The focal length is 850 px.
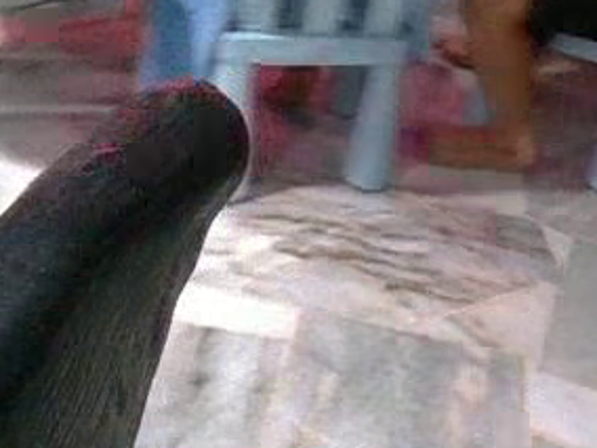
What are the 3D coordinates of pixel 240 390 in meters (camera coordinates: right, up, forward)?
(-0.068, -0.196, 1.051)

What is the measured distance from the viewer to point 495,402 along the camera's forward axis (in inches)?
42.00

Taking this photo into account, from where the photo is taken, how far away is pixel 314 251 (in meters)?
1.253

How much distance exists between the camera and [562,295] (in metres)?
1.230

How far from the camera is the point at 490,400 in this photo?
3.509 feet

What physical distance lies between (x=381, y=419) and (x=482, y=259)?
0.348 meters

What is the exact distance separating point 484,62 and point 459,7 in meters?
0.093

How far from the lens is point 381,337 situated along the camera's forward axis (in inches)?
44.64

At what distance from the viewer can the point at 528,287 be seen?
123.5 cm

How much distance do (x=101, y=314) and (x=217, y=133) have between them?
0.099 feet

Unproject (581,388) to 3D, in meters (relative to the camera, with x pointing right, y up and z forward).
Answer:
(0.367, -0.214, 1.096)

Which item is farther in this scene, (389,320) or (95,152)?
(389,320)

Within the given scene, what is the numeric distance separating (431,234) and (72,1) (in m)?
0.621

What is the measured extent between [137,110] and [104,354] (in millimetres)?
30

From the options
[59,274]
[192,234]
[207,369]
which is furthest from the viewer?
[207,369]

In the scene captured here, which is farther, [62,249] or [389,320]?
[389,320]

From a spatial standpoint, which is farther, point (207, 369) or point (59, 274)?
point (207, 369)

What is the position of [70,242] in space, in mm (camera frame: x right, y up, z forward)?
(-19, -1, 72)

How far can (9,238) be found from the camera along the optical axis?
0.233 ft

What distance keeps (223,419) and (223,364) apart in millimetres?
80

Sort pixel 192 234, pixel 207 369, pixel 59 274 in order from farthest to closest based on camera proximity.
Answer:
pixel 207 369 → pixel 192 234 → pixel 59 274

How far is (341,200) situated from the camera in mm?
1350

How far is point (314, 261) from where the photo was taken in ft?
4.060
